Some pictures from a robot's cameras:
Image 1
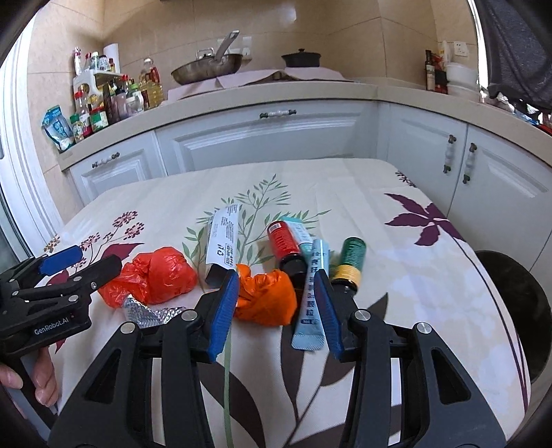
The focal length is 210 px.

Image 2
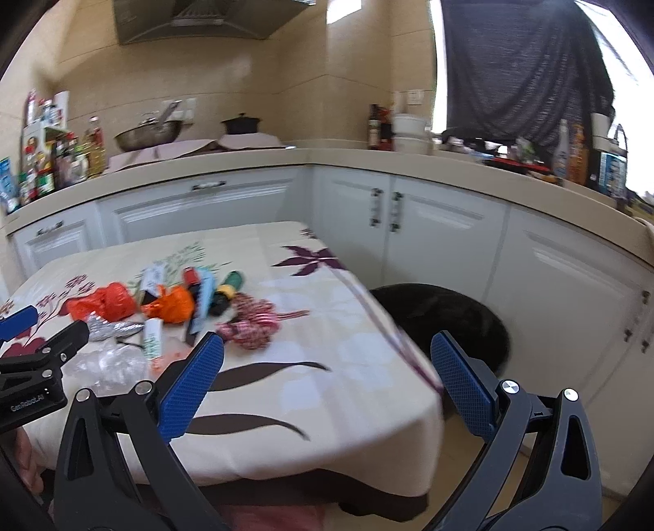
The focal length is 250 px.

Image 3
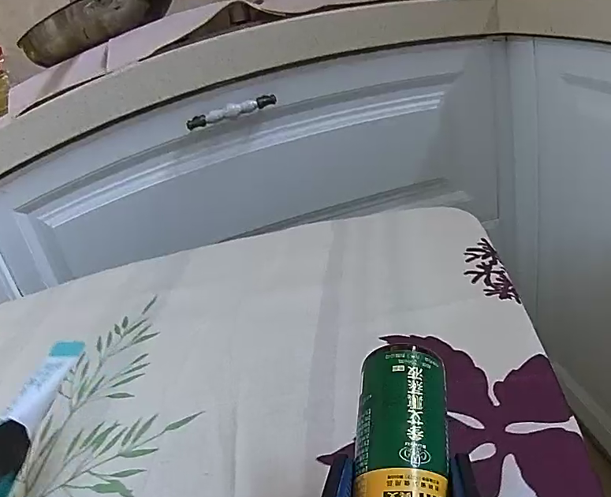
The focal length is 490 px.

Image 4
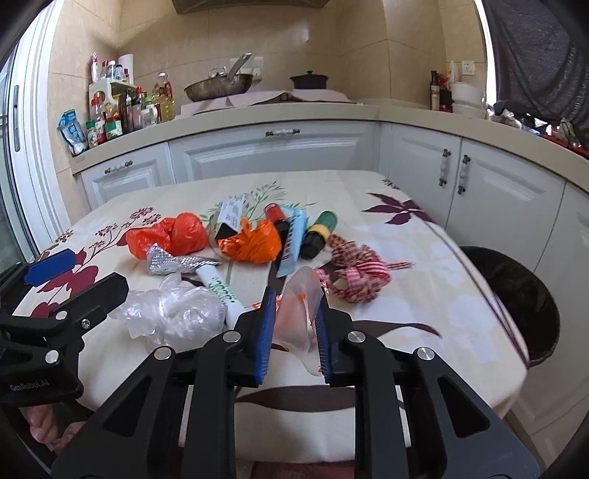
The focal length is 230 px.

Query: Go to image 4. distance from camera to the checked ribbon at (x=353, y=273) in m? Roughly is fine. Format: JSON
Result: {"answer_m": 0.17}
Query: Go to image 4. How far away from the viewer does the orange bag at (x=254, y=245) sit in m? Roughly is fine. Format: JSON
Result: {"answer_m": 0.21}
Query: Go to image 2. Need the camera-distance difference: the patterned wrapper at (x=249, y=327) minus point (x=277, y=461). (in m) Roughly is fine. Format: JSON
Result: {"answer_m": 0.09}
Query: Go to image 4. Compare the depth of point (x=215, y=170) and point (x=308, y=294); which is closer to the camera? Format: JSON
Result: {"answer": "point (x=308, y=294)"}
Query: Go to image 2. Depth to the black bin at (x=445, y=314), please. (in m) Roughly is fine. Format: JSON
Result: {"answer_m": 0.46}
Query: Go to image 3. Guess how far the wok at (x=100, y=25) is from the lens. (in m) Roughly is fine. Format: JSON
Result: {"answer_m": 0.71}
